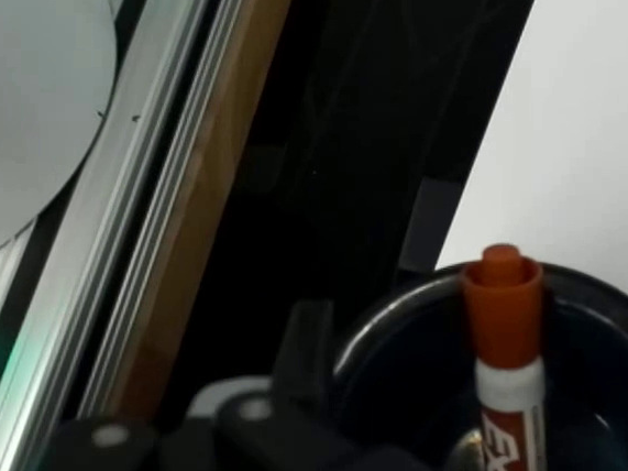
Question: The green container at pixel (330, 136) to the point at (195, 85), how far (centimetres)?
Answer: No green container in this image.

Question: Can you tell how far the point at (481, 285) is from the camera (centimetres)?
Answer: 18

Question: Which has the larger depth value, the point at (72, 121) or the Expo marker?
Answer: point at (72, 121)

